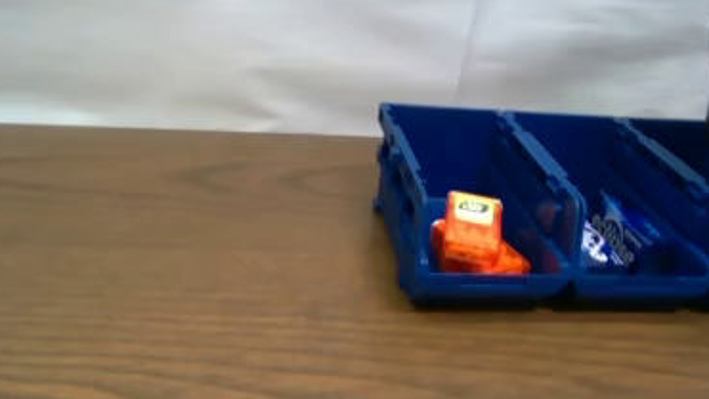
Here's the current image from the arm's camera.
What is the depth value of the spot at <117, 203>?
Options: 56.0 inches | 10.6 inches | 18.5 inches | 32.2 inches
=> 18.5 inches
What is the depth value of the spot at <171, 340>?
Options: 3.8 inches | 7.2 inches | 25.6 inches | 13.6 inches
=> 13.6 inches
What is the depth value of the spot at <289, 312>?
Options: 14.9 inches | 31.5 inches
=> 14.9 inches
What is the depth value of the spot at <648, 4>?
Options: 134.4 inches | 75.3 inches | 23.6 inches | 42.1 inches
=> 23.6 inches
What is the depth value of the spot at <352, 126>?
Options: 24.3 inches | 11.5 inches
=> 24.3 inches
